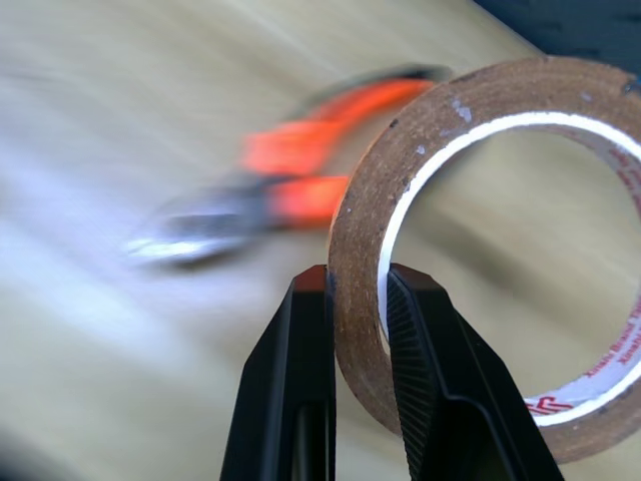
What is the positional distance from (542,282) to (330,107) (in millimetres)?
132

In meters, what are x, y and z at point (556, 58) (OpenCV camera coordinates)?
(0.063, -0.047, 0.102)

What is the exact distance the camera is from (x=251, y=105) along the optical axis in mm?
176

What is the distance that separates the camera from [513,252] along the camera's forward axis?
0.191 metres

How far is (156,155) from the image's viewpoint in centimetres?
16.0

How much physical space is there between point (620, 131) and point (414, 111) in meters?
0.059

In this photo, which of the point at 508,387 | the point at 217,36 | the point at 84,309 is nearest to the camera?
the point at 508,387

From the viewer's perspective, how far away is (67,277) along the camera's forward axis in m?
0.145

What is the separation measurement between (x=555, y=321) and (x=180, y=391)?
0.559 ft

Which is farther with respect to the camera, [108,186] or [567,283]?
[567,283]

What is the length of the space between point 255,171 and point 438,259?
3.54 inches

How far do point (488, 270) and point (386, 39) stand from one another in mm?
128

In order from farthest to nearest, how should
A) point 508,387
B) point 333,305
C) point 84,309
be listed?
1. point 84,309
2. point 333,305
3. point 508,387

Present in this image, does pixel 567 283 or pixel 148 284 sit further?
pixel 567 283

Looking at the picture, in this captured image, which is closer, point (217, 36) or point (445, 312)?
point (445, 312)

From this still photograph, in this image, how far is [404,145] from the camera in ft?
0.326

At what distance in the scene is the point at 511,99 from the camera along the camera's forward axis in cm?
10.4

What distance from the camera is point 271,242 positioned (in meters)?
0.163

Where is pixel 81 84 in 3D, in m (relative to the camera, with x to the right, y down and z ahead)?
(-0.096, -0.063, 0.159)

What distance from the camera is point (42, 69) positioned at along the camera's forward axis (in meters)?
0.156

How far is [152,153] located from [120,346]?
0.076 metres

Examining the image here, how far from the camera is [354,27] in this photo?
0.202 m

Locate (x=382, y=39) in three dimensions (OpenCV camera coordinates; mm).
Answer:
(34, -104, 205)
